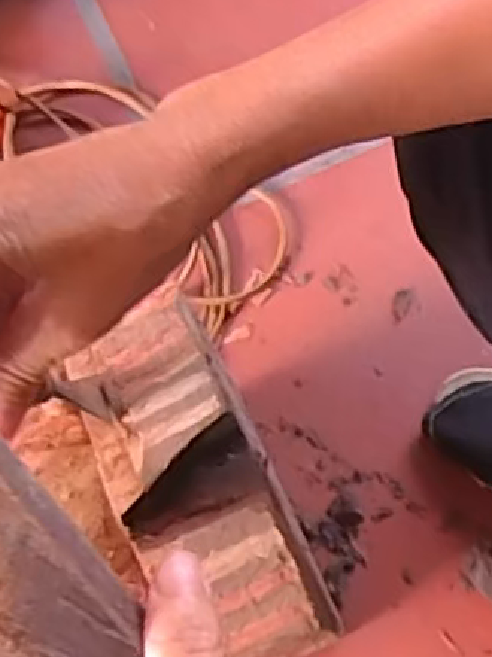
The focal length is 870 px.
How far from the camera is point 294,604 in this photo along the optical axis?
37.5 centimetres

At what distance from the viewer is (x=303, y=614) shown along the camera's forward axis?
0.373 meters

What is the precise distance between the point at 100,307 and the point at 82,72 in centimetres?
61.5

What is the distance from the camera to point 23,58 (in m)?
0.864

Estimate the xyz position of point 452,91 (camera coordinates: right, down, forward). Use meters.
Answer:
(0.075, -0.085, 0.310)

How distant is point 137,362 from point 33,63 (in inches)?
20.88

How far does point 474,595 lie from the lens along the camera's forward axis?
2.078 feet

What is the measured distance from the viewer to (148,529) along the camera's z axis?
42.3cm

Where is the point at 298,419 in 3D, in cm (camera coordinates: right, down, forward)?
(4.5, 7.5, 70.5)

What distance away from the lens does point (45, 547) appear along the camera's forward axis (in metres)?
0.239

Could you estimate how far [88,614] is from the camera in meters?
0.240

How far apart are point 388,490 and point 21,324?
43.4 cm

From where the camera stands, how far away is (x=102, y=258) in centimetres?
28.9

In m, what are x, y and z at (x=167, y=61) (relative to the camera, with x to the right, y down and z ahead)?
(-0.072, -0.254, 0.860)

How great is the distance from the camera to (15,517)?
23.8cm

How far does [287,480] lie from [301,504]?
0.076 ft

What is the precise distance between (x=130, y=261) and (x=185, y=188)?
3.0cm
